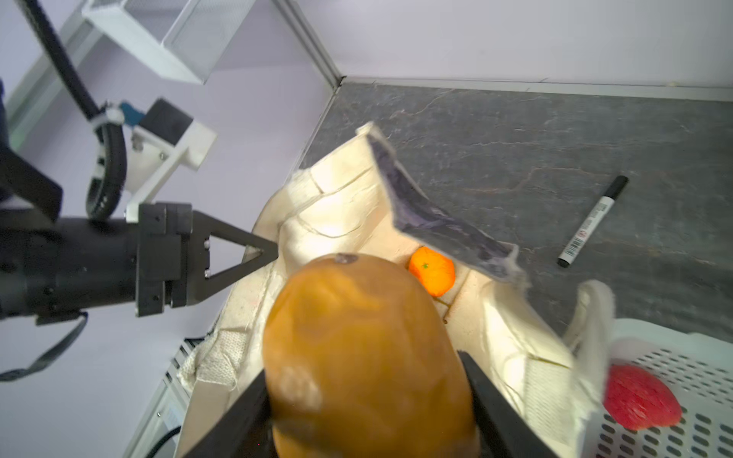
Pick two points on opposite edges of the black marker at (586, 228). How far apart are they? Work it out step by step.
Physical size: about 14.1 cm
Endpoints: (560, 266), (624, 176)
Apparent size = sqrt((624 - 560)^2 + (266 - 176)^2) = 110 px
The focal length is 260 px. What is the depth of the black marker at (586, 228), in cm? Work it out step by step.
Depth = focal length * physical size / apparent size = 260 * 14.1 / 110 = 33.3 cm
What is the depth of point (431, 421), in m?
0.061
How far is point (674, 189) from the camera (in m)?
0.320
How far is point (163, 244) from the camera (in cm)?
16.6
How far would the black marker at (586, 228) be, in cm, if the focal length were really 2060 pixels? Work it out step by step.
Depth = focal length * physical size / apparent size = 2060 * 14.1 / 110 = 264.1 cm
